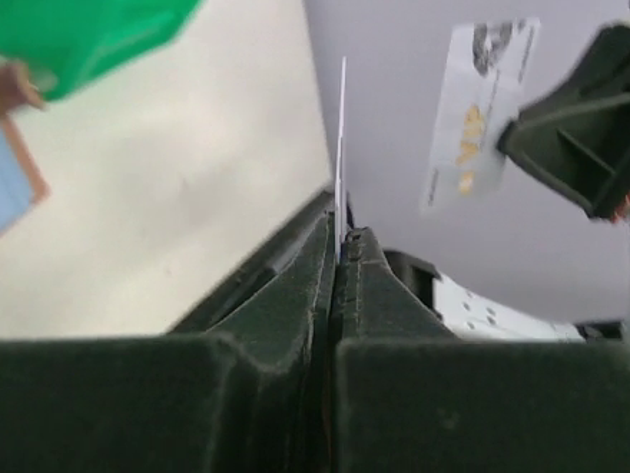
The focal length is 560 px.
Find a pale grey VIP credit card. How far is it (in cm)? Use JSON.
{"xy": [481, 96], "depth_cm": 23.3}
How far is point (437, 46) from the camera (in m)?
0.77
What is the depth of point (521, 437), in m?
0.03
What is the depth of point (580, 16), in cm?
72.9
